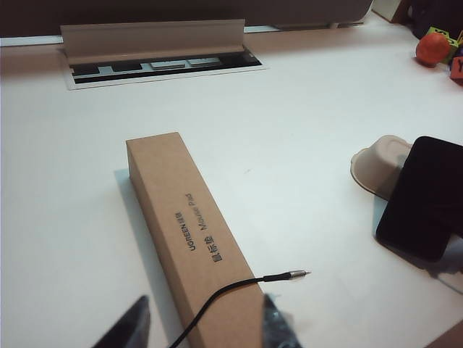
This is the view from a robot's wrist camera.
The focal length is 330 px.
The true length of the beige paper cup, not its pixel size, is 9.9 cm.
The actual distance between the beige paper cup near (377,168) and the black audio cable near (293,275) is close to 26.8 cm.
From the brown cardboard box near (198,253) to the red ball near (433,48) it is 85.1 cm.
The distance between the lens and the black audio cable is 31.9 cm.
